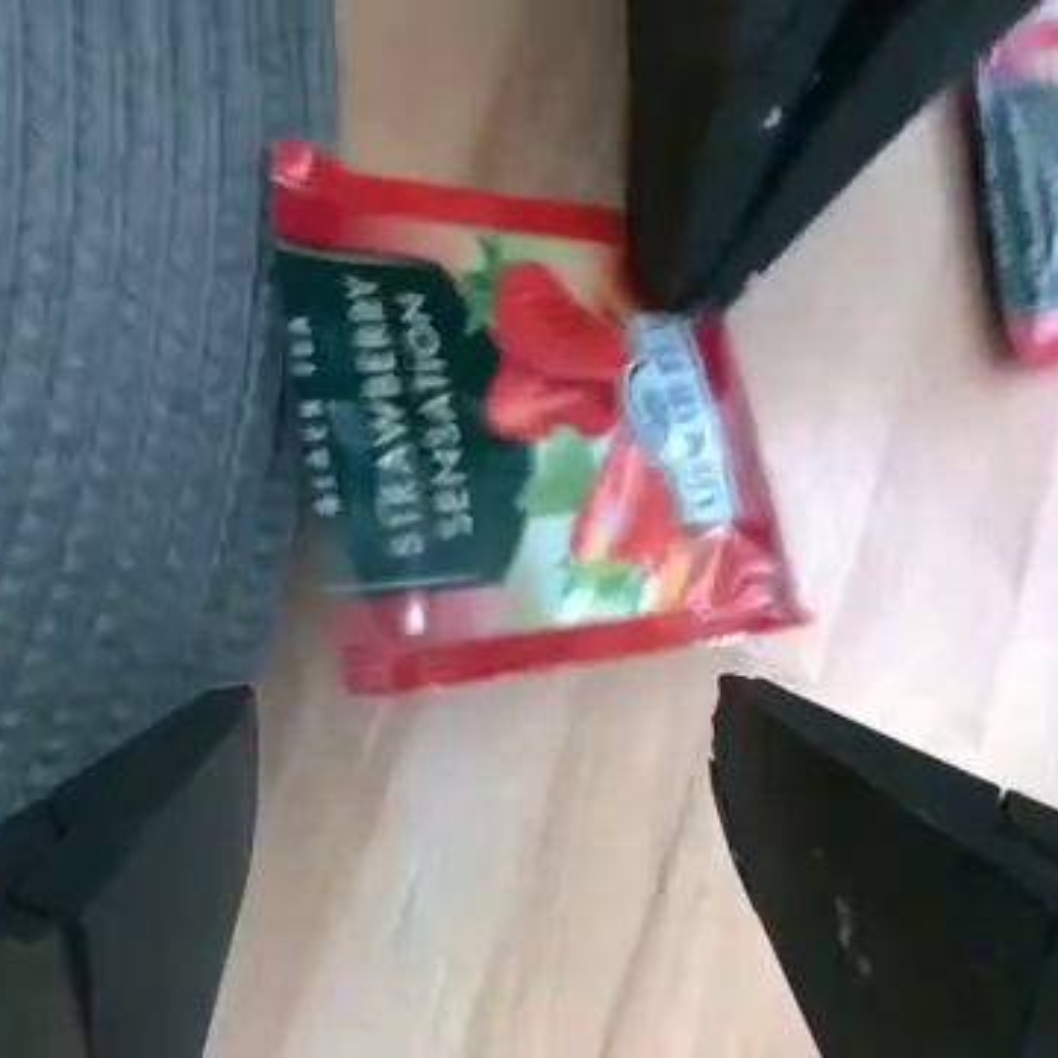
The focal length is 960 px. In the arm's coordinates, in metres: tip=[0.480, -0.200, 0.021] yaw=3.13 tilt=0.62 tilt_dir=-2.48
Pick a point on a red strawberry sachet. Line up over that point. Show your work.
Red strawberry sachet: pixel (542, 504)
Going straight down, the gripper lands at: (466, 701)
Gap right in the picture ≈ 0.012 m
Gap up in the picture ≈ 0.023 m
Picture right, in the arm's axes = (cos(yaw), sin(yaw)) = (cos(3.13), sin(3.13)) = (-1.000, 0.012)
Picture up, in the arm's axes = (-sin(yaw), cos(yaw)) = (-0.012, -1.000)
Move = gap right × picture right + gap up × picture up = 0.012 × (-1.000, 0.012) + 0.023 × (-0.012, -1.000) = (-0.012, -0.023) m
Target = tip + move = (0.480, -0.200) + (-0.012, -0.023) = (0.468, -0.223) m
Length of the move = √((-0.012)² + (-0.023)²) = 0.026 m
Lined up already (within 0.02 m)? 0.026 ≥ 0.02, so no
